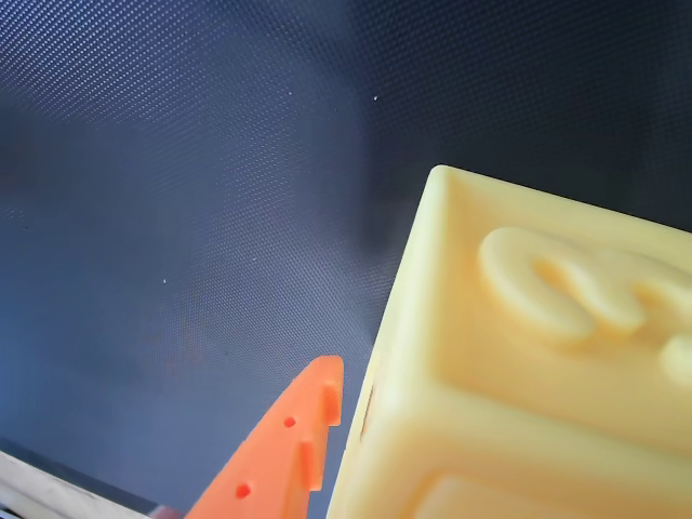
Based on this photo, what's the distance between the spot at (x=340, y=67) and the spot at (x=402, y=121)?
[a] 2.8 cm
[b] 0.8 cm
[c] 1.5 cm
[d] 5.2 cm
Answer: a
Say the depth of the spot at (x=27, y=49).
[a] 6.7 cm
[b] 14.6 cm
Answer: b
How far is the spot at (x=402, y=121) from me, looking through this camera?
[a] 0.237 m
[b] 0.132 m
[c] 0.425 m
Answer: b
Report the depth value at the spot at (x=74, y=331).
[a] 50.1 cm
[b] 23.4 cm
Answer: b
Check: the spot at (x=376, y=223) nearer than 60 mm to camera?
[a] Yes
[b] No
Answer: b
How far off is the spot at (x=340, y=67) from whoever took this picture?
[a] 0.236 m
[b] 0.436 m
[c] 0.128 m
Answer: c
